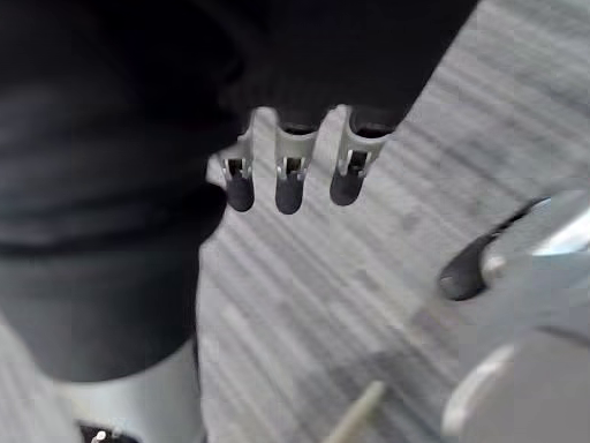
Could you check which is nearer to the camera, the point at (416, 354) or the point at (184, 316)?
1) the point at (416, 354)
2) the point at (184, 316)
Answer: 2
What's nearer the camera in this picture, the point at (454, 124) or the point at (91, 190)?
1) the point at (91, 190)
2) the point at (454, 124)
Answer: 1
Which of the two, the point at (468, 141) or the point at (239, 160), is further from the camera?
1) the point at (239, 160)
2) the point at (468, 141)
Answer: 2
What depth would a depth sensor at the camera report for the point at (279, 269)?
1) 76 cm
2) 111 cm
Answer: 1
How much distance lies between the point at (468, 141) and the point at (454, 124), point to point (centimeters)? Roughly is fine.
Answer: 4 cm
What's the straight distance from the point at (416, 354) over to the point at (239, 160)?
1) 274 cm
2) 126 cm
3) 58 cm
Answer: 3
